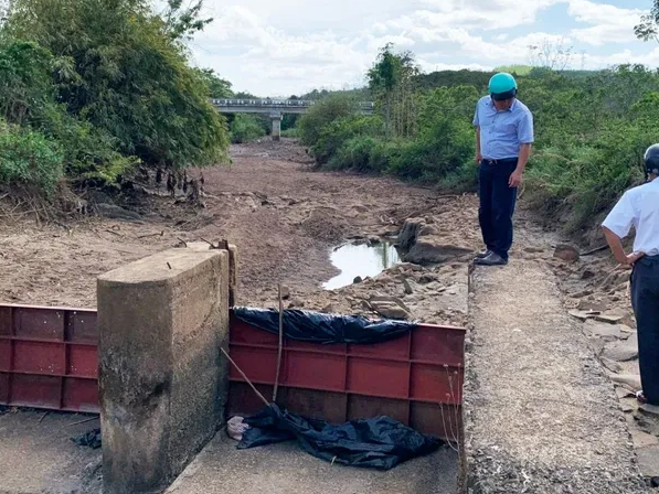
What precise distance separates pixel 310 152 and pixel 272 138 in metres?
24.3

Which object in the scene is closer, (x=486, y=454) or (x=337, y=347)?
(x=486, y=454)

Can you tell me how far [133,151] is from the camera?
65.5 feet

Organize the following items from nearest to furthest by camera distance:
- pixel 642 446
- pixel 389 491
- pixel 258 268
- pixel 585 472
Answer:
pixel 585 472 < pixel 642 446 < pixel 389 491 < pixel 258 268

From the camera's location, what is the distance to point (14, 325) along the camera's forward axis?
8.17 m

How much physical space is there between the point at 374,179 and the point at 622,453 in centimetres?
2928

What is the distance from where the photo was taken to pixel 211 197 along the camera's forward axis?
2390cm

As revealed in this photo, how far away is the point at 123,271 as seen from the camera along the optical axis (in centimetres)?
627

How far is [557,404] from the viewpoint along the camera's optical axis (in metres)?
4.16

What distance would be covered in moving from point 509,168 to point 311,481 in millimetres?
3204

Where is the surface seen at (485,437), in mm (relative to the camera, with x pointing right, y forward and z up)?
(772, 3782, -945)

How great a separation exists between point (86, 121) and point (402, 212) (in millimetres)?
9662

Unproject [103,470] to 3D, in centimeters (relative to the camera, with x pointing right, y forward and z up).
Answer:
(-184, 627, -182)

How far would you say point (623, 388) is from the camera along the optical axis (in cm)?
560

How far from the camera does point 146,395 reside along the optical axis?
605 cm

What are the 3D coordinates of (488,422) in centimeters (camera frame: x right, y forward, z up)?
(82, 395, -91)

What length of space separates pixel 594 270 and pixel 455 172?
16.2m

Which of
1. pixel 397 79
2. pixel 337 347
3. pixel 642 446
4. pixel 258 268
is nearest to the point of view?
pixel 642 446

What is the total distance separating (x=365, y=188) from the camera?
29.8 metres

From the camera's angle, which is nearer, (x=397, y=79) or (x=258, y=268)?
(x=258, y=268)

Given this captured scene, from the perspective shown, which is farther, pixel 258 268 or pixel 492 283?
pixel 258 268

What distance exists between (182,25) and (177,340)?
63.0 feet

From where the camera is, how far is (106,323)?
604cm
